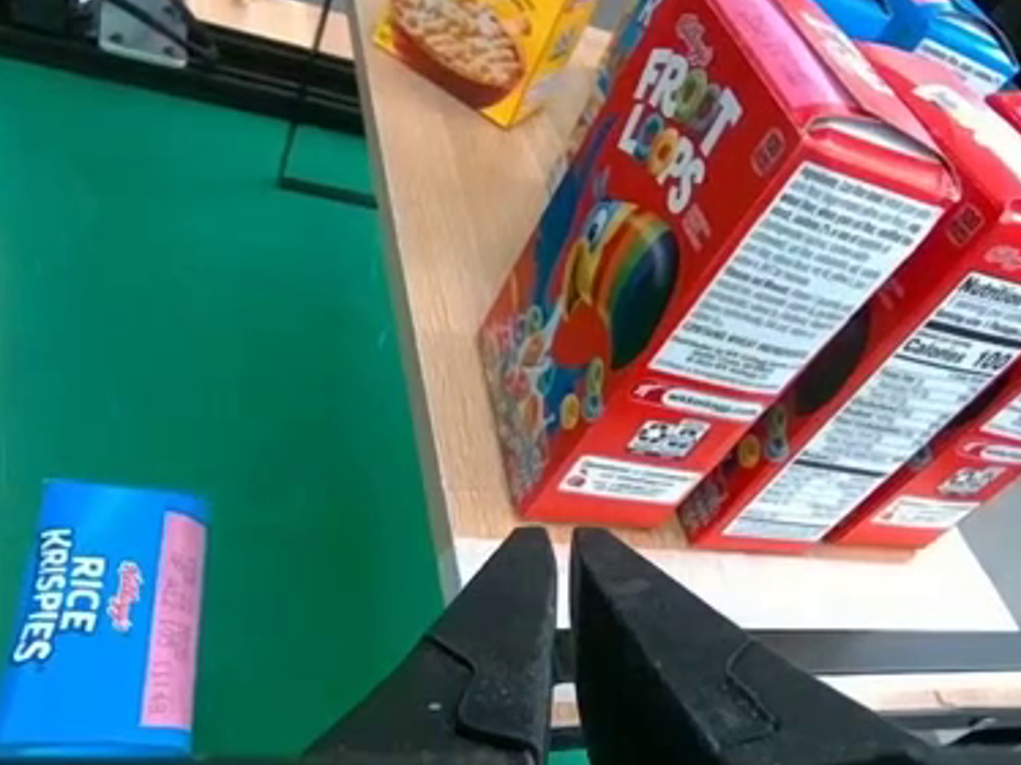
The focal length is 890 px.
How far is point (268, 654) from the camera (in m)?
0.340
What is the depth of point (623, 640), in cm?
7.8
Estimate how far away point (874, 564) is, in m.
0.277
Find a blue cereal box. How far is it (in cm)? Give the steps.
Position in the image: (96, 698)
Edge pixels: (18, 617), (198, 631)
Size in the image = √((198 - 18)² + (631 - 617)²) = 181 px
True size ≈ 3.8 cm
Depth = focal length · true size / size in the image = 890 · 3.8 / 181 = 18.7 cm
